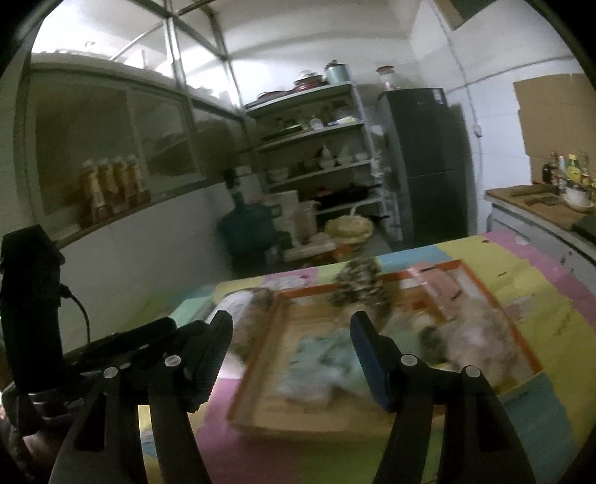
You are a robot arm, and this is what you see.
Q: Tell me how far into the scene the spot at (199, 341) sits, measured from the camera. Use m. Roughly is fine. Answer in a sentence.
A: The depth of the spot at (199, 341) is 0.09m.
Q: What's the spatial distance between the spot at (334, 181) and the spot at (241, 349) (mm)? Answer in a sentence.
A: The spot at (334, 181) and the spot at (241, 349) are 2054mm apart.
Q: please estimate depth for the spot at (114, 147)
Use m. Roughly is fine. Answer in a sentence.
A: Along the camera's viewing axis, the spot at (114, 147) is 0.56m out.
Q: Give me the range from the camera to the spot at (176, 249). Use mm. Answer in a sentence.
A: The distance between the lens and the spot at (176, 249) is 757mm.
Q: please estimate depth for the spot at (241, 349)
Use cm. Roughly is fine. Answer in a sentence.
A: Relative to the camera, the spot at (241, 349) sits at a depth of 24cm.
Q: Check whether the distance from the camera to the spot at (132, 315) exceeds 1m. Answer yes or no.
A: No
